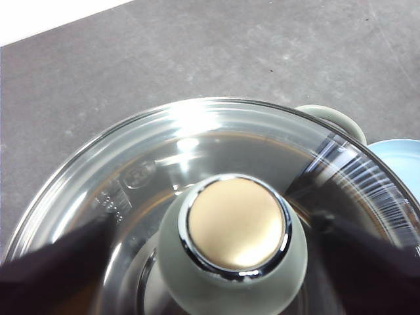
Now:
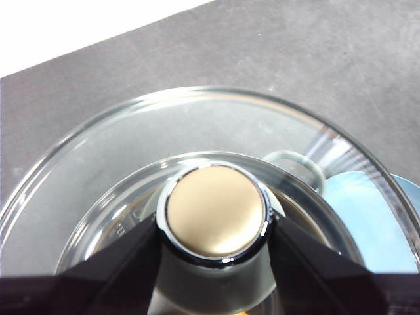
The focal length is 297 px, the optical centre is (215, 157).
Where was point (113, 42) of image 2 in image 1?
[111, 14]
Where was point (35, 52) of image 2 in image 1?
[25, 23]
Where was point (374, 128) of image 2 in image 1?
[406, 97]
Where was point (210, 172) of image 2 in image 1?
moved
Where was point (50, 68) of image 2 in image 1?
[42, 41]
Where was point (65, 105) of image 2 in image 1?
[57, 78]
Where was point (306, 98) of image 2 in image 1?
[327, 67]
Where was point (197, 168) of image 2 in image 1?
moved
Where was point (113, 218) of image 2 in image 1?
[97, 184]
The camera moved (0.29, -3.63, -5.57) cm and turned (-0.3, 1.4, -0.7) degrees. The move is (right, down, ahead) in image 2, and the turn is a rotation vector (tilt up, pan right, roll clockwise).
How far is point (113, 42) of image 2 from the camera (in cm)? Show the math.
Same point in image 1: (111, 14)
Lens distortion: small
Corrected for the turn = (111, 14) rotated by (0.3, -1.4, 0.7) degrees = (104, 9)
Parallax in y = 9 - 42 = -33 px
Pixels from centre = 9 - 157 = -148 px
Depth = (focal length * move down - pixels from centre * move ahead) / parallax = (297 * (-3.63) - (-148) * (-5.57)) / (-33) = (-1078.11 - 824.36) / (-33) = -1902.47 / (-33) = 57.7 cm
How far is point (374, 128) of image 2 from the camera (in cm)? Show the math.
Same point in image 1: (406, 97)
Lens distortion: small
Corrected for the turn = (406, 97) rotated by (0.3, -1.4, 0.7) degrees = (397, 99)
Parallax in y = 99 - 128 = -29 px
Pixels from centre = 99 - 157 = -58 px
Depth = (focal length * move down - pixels from centre * move ahead) / parallax = (297 * (-3.63) - (-58) * (-5.57)) / (-29) = (-1078.11 - 323.06) / (-29) = -1401.17 / (-29) = 48.3 cm
